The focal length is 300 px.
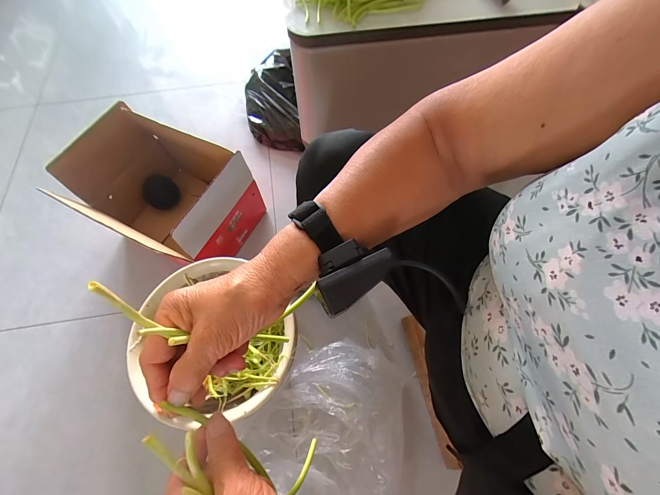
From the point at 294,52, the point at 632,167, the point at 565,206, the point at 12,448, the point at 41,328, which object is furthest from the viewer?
the point at 41,328

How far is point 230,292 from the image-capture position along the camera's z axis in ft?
0.700

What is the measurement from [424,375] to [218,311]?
0.572m

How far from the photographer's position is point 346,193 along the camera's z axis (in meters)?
0.255

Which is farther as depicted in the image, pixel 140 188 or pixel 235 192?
pixel 140 188

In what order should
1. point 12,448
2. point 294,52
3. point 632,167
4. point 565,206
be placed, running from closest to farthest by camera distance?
point 632,167, point 565,206, point 294,52, point 12,448

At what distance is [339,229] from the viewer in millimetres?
250

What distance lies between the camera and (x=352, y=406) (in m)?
0.644

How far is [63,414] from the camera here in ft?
2.104

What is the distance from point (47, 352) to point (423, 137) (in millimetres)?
926

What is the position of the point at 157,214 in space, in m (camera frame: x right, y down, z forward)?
(-0.484, -0.093, 0.830)

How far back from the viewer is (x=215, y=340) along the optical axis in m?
0.205

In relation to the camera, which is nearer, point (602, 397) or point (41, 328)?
point (602, 397)

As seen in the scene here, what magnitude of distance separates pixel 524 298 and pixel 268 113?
0.907 meters

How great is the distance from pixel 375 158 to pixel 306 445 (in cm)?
60.4

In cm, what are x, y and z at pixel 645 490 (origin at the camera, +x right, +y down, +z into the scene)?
(14.2, 11.0, 13.4)

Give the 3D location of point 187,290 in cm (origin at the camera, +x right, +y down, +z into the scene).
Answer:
(-10.7, 3.3, 22.4)

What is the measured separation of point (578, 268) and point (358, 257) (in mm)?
137

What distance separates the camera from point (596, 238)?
16.0 cm

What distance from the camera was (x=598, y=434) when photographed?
0.151 m

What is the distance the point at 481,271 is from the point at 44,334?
95.6 centimetres

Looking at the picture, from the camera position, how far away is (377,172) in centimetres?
26.2

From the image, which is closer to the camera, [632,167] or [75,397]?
[632,167]
